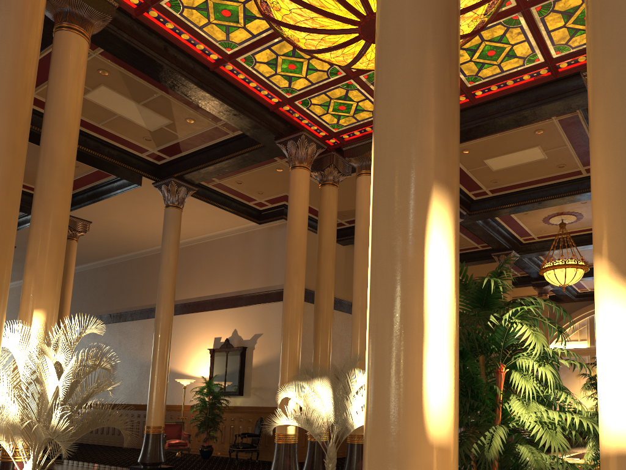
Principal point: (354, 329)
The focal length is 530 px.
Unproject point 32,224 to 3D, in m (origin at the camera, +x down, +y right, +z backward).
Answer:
(-1.08, -3.33, -5.46)

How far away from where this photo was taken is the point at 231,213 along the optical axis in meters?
12.7

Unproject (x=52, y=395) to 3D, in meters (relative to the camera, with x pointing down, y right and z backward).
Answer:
(0.55, -2.53, -4.46)

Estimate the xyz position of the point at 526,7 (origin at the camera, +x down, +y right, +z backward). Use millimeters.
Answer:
(-3870, 2008, -6380)

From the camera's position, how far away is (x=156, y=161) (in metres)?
10.8

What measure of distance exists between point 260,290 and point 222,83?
675cm

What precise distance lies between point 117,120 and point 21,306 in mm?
5245

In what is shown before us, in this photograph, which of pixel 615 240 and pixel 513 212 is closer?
pixel 615 240

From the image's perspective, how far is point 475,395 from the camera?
2.44m

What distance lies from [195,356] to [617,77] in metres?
14.8

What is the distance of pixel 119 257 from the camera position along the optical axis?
1818 centimetres

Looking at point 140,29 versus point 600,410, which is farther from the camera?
point 140,29

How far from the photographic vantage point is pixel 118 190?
1167 centimetres

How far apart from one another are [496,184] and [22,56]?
9.22 meters

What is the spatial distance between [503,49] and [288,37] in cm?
289

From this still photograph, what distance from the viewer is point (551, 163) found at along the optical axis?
34.5ft

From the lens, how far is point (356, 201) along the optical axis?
924 cm

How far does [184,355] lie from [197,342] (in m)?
0.65

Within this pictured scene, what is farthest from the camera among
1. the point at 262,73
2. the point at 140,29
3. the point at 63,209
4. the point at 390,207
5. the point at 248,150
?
the point at 248,150

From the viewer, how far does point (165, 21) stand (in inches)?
267

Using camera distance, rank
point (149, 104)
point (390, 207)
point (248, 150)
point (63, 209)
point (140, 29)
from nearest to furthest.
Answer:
point (390, 207) < point (63, 209) < point (140, 29) < point (149, 104) < point (248, 150)

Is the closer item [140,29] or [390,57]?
[390,57]

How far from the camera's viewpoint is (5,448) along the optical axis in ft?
15.9
